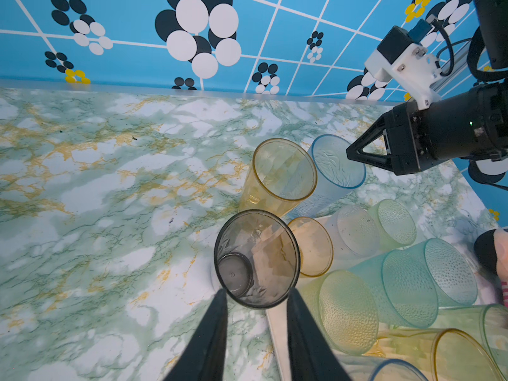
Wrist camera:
1. What's the lateral misalignment of the tall amber faceted tumbler at pixel (284, 156) relative to the jaws?
[A] left by 0.04 metres
[B] right by 0.04 metres
B
2. Give the along-axis distance from the fingertip plane to the tall amber faceted tumbler at pixel (284, 156).
[A] 0.21 metres
[B] 0.39 metres
[C] 0.11 metres
[D] 0.75 metres
A
